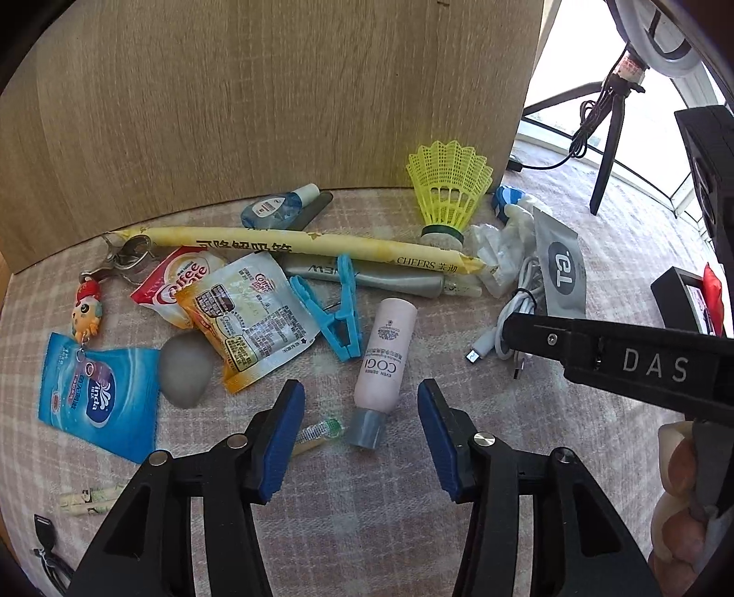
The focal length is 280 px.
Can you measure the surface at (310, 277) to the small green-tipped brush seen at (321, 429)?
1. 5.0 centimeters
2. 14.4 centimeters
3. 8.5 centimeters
3
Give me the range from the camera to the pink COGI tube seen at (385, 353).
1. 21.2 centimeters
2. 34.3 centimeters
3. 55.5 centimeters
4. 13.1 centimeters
4
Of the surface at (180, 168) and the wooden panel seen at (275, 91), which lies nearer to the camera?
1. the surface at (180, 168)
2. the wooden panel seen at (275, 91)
2
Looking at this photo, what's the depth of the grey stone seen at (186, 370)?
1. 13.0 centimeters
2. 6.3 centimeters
1
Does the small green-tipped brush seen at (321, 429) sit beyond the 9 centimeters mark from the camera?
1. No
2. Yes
2
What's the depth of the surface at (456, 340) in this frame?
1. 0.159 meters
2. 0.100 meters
1
